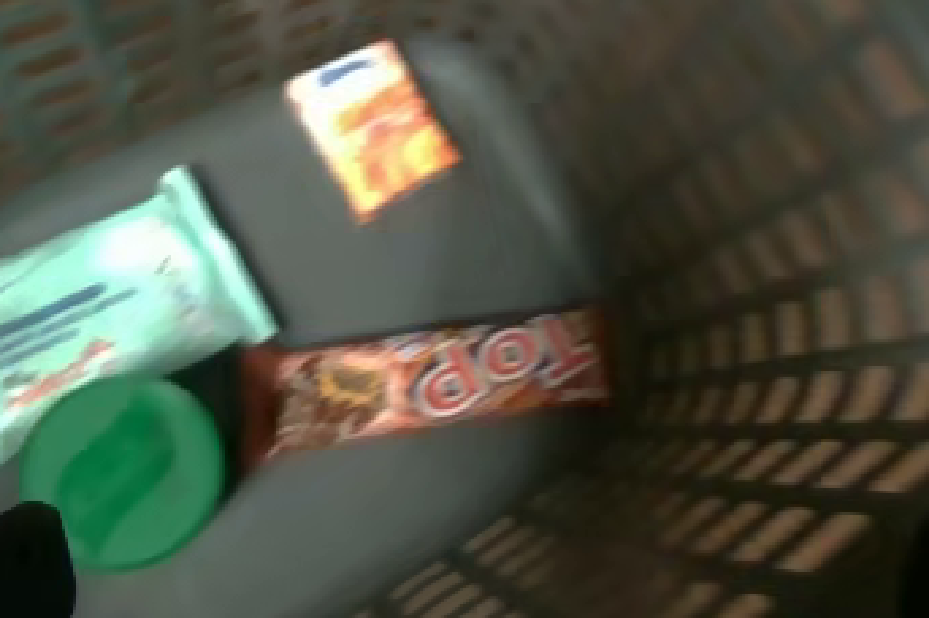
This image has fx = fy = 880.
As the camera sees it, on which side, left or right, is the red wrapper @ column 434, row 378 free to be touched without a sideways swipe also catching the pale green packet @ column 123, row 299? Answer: right
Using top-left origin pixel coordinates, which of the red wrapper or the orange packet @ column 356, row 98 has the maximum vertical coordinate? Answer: the red wrapper
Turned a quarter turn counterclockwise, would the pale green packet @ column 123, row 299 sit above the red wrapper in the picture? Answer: no
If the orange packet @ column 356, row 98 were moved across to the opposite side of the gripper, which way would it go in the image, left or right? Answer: right
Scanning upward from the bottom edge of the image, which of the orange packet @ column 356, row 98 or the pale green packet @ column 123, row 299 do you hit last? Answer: the orange packet
